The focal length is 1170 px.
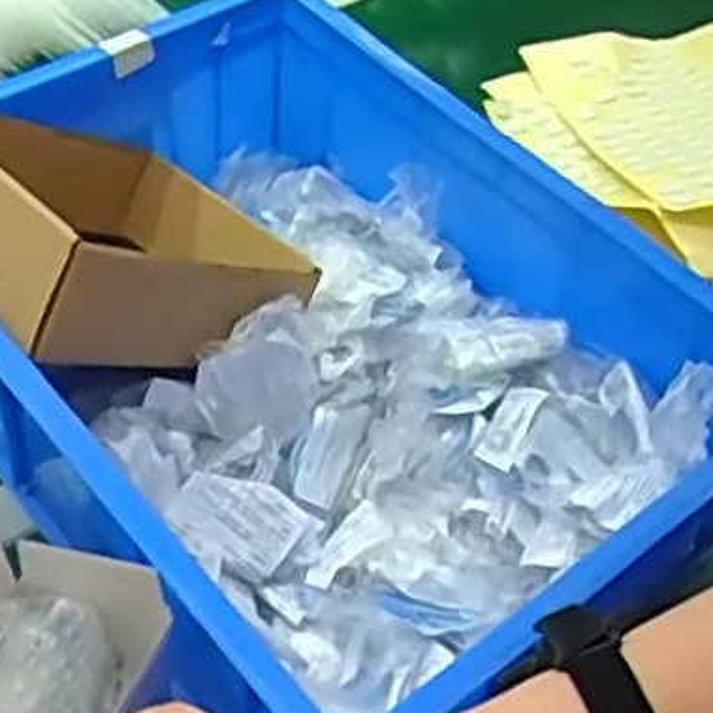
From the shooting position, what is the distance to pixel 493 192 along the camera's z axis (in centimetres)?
73.5

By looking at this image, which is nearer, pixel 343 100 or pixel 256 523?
pixel 256 523

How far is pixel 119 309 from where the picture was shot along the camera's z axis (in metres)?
0.619

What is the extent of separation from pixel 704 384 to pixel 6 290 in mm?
359

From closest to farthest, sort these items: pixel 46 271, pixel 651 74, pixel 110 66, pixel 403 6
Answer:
1. pixel 46 271
2. pixel 110 66
3. pixel 651 74
4. pixel 403 6

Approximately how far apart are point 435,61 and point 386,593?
944mm

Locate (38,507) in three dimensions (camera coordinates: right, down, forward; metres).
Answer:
(-0.190, 0.090, 0.697)

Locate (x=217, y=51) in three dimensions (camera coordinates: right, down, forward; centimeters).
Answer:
(-9.8, -21.3, 82.0)

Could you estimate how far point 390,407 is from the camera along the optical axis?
2.277 feet

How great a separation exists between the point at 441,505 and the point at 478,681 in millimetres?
199

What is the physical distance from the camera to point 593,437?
674mm

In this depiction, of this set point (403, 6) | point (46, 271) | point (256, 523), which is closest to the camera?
point (46, 271)

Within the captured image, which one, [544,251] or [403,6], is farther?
[403,6]

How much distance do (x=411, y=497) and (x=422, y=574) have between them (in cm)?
5.3

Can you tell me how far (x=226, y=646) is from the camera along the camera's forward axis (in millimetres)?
504

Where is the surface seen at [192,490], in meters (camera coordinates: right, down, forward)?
(-0.092, 0.075, 0.659)

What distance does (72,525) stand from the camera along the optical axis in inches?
27.08

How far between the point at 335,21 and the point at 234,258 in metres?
0.176

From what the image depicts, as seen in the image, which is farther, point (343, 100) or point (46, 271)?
point (343, 100)

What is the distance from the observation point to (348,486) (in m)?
0.696

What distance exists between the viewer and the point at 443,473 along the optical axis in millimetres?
679

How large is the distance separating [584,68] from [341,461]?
406 millimetres

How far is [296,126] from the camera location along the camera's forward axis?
2.865 feet
